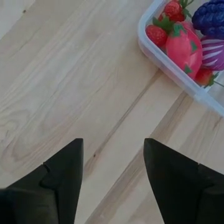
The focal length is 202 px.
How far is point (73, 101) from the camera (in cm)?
26.7
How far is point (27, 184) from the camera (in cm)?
6.0
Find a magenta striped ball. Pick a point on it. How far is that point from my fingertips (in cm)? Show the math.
Where the fingertips would meet: at (115, 149), depth ≈ 11.0 cm
Magenta striped ball: at (221, 52), depth ≈ 24.9 cm
Ahead = object depth − fingertip depth = 24.9 − 11.0 = 13.9 cm
Right of the fingertips ≈ 14.5 cm
Down from the fingertips ≈ -9.6 cm
Straight-line distance = √(ahead² + right² + down²) = √(13.9² + 14.5² + (-9.6)²) = 22.3 cm
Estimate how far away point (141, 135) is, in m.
0.28
